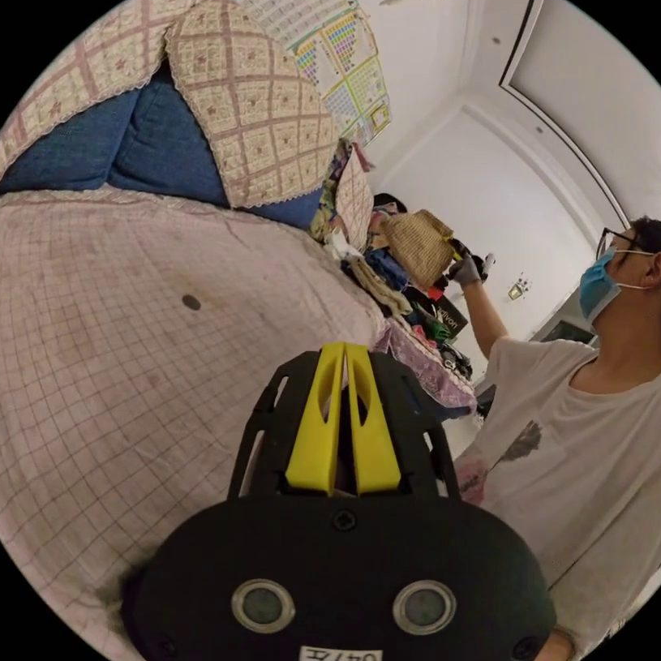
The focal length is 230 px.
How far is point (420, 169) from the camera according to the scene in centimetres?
263.4

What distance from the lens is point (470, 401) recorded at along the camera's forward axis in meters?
1.564

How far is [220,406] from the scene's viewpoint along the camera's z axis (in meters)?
0.302

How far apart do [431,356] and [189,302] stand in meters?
1.619

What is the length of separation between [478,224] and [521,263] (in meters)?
0.869

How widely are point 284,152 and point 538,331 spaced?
12.841 ft

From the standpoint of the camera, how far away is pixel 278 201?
1.055m

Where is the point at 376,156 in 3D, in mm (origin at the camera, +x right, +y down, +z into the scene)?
(575, -2353, 2519)

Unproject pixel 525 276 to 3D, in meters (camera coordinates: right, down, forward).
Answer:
(2.815, -0.845, 2.527)

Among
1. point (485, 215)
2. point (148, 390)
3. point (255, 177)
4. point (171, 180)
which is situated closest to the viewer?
point (148, 390)

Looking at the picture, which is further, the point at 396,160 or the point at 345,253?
the point at 396,160

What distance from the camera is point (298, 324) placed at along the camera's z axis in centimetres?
62.4

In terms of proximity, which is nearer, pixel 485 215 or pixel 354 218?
pixel 354 218

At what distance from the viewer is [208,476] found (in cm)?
21.8

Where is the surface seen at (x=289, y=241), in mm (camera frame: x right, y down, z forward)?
(-217, -469, 1148)

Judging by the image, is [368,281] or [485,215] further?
[485,215]

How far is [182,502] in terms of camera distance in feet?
0.569

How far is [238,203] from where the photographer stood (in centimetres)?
88.7

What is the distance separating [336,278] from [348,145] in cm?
116.2

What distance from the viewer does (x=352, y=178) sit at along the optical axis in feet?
5.508

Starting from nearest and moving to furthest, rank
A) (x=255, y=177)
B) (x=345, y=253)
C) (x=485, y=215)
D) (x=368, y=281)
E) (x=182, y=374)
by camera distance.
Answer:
(x=182, y=374)
(x=255, y=177)
(x=368, y=281)
(x=345, y=253)
(x=485, y=215)

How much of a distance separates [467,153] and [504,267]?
1758 mm

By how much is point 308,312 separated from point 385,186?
306.2 centimetres
